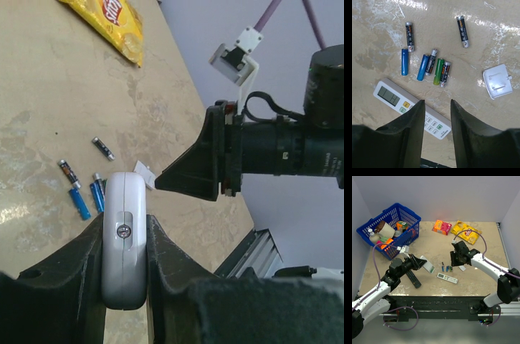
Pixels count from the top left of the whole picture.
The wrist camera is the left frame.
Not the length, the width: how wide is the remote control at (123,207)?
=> 16 mm
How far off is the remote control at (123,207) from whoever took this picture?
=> 109 mm
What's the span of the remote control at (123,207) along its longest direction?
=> 52 mm
